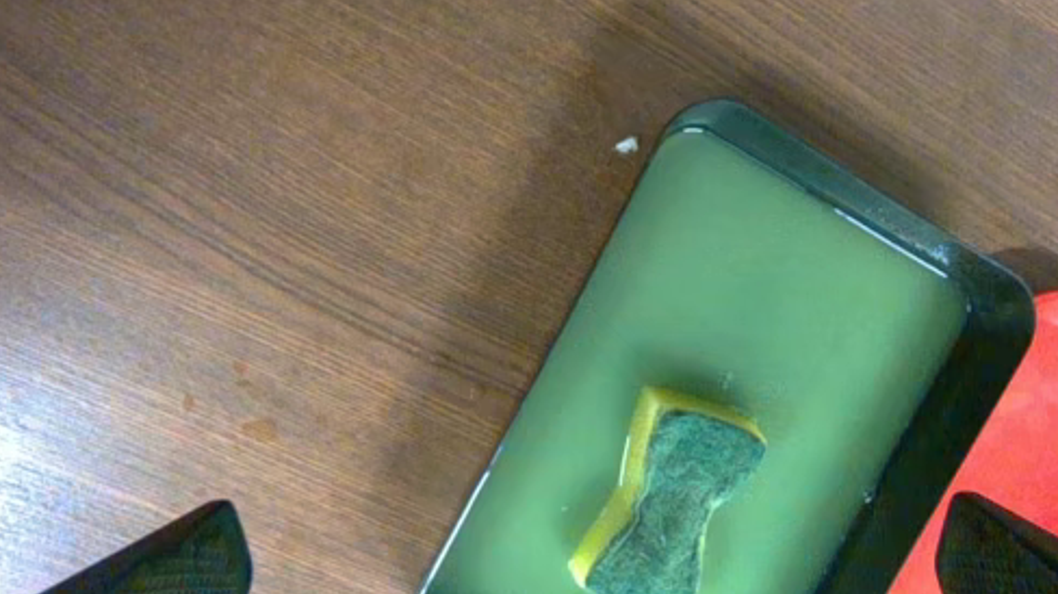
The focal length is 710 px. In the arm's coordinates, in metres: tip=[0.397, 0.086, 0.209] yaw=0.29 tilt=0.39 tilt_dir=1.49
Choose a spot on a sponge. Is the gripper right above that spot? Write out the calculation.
Sponge: at (677, 504)
Where the gripper would land: (523, 317)
Offset right in the picture ≈ 0.064 m
Offset up in the picture ≈ -0.076 m
Picture right, in the arm's axes = (cos(yaw), sin(yaw)) = (cos(0.29), sin(0.29)) = (0.958, 0.286)
Picture up, in the arm's axes = (-sin(yaw), cos(yaw)) = (-0.286, 0.958)
Move = offset right × picture right + offset up × picture up = 0.064 × (0.958, 0.286) + (-0.076) × (-0.286, 0.958) = (0.083, -0.055) m
Target = tip + move = (0.397, 0.086) + (0.083, -0.055) = (0.480, 0.031) m
Distance to move = √(0.083² + (-0.055)²) = 0.100 m
Lined up (within 0.02 m)? 0.100 ≥ 0.02, so no
